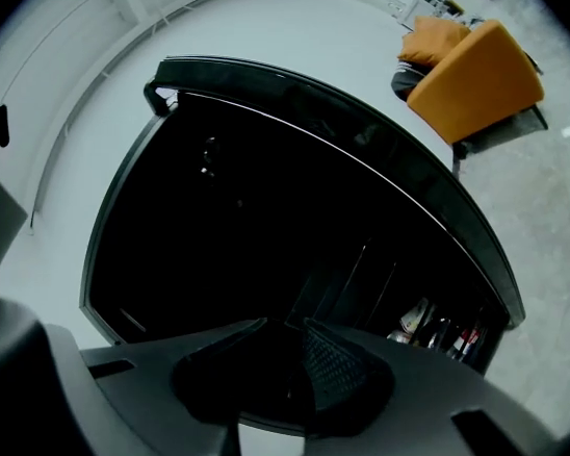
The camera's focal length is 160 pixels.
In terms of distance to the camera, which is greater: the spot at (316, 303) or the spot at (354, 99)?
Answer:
spot at (316, 303)
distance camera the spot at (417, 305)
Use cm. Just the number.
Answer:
35.8
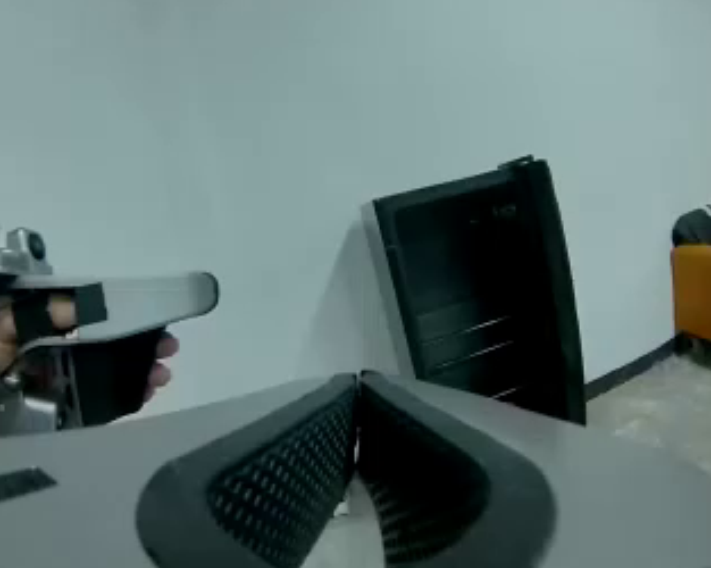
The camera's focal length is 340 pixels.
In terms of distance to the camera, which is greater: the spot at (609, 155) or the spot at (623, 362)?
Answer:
spot at (623, 362)
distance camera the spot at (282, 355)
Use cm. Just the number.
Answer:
118.3
